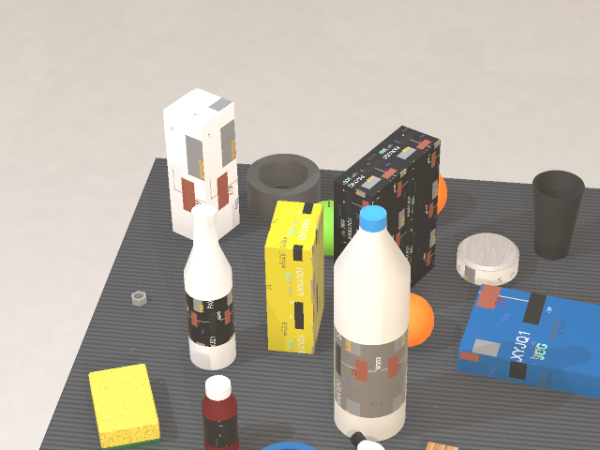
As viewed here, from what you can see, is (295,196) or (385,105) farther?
(385,105)

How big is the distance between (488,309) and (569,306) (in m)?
0.106

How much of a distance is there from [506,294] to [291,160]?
420 mm

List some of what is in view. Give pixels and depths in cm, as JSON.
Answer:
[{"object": "box", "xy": [294, 277], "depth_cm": 184.2}]

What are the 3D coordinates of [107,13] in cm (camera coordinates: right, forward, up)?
(-59.7, 455.9, 65.5)

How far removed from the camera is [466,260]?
2014mm

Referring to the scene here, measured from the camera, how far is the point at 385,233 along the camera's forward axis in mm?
1643

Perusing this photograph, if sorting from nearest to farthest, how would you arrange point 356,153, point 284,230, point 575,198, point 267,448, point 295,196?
point 267,448 < point 284,230 < point 575,198 < point 295,196 < point 356,153

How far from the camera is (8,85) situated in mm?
4219

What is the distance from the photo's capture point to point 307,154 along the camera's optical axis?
12.832ft

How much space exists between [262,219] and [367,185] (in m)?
0.339

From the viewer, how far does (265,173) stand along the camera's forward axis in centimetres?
219.7

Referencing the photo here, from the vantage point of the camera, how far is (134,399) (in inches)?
70.83

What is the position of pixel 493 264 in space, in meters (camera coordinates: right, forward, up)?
(0.263, 2.004, -0.054)

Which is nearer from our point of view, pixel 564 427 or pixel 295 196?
pixel 564 427

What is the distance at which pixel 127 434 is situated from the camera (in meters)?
1.767

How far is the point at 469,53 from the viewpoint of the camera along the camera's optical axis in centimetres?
432.6

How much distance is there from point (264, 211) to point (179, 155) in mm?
176
